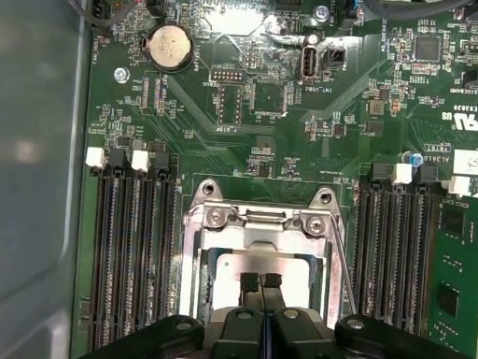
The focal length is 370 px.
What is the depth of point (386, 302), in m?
0.173
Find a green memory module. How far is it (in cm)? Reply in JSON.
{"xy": [456, 281], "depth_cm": 15.2}
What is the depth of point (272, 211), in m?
0.172
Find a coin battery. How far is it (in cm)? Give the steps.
Pixel: (170, 47)
Endpoints: (154, 27), (185, 66)
Size in the image = √((185 − 154)² + (66 − 27)²) = 50 px
Actual size ≈ 2.4 cm
Distance from the camera = focal length × actual size / size in the image = 370 × 2.4 / 50 = 17.8 cm
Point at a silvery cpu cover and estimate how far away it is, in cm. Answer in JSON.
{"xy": [260, 221], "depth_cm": 17.1}
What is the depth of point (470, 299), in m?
0.145
